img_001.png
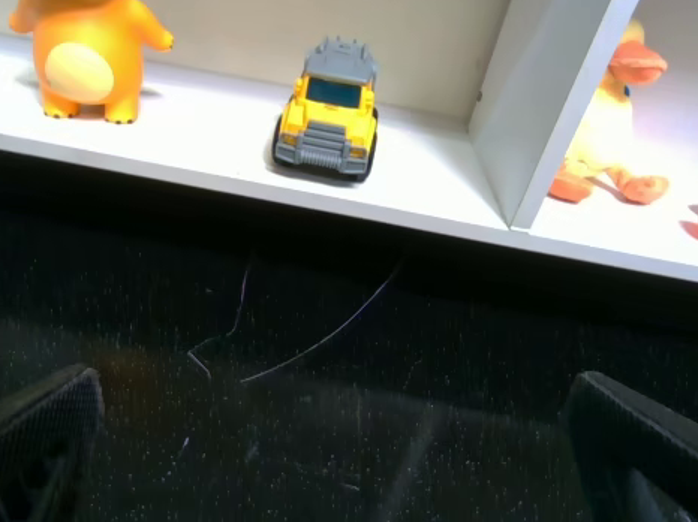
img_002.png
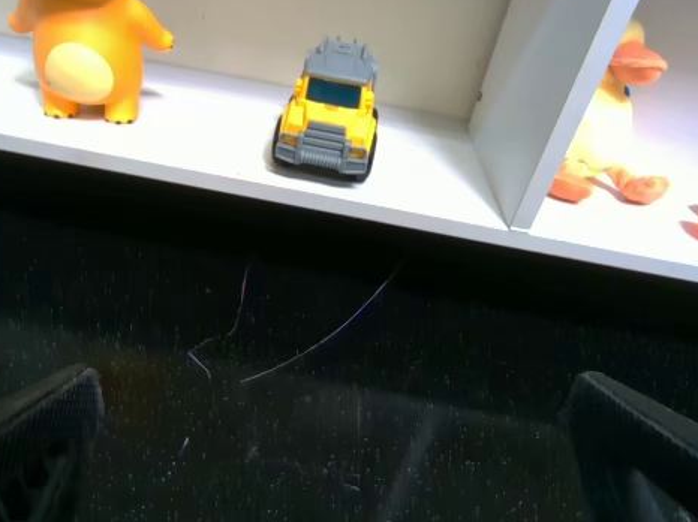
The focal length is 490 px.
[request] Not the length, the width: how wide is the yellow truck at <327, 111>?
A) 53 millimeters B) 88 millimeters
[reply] A
